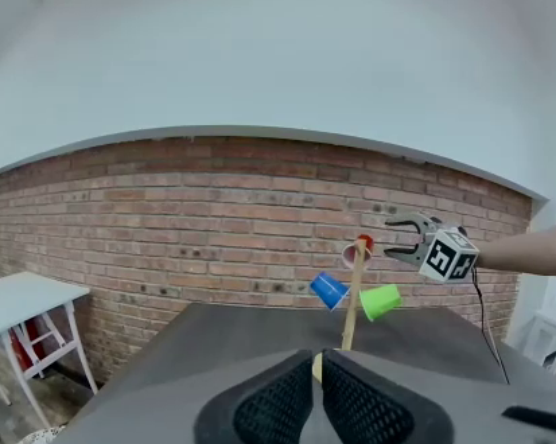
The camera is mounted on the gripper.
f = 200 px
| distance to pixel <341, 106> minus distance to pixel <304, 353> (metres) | 0.576 |
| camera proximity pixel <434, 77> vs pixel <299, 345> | pixel <299, 345> |
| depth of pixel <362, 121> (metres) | 0.663 |
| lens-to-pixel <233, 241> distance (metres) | 0.840 |
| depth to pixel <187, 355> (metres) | 0.485 |
